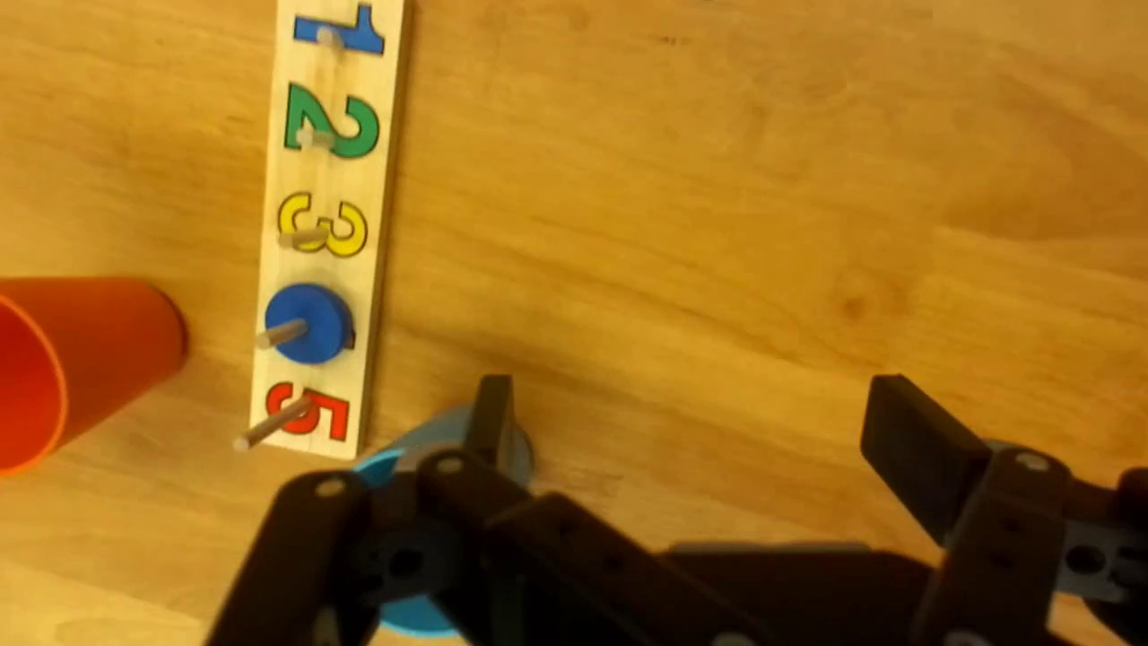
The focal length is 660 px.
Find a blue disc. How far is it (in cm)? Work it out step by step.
Pixel: (305, 301)
Endpoints: (293, 284), (327, 360)
Size in the image = √((327 - 293)² + (360 - 284)²) = 83 px
Real size ≈ 3.8 cm
Distance from the camera = focal length · real size / size in the image = 660 · 3.8 / 83 = 30.2 cm
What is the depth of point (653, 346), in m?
0.310
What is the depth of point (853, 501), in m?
0.317
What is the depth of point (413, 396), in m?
0.326
